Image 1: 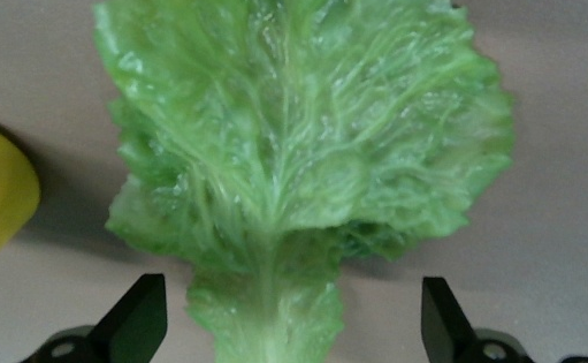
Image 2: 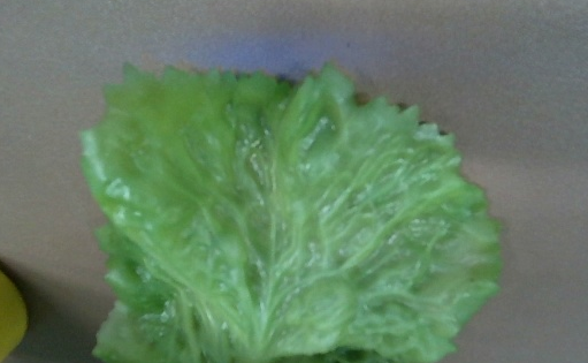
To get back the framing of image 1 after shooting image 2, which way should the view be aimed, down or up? Down.
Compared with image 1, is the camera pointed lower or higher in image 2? Higher.
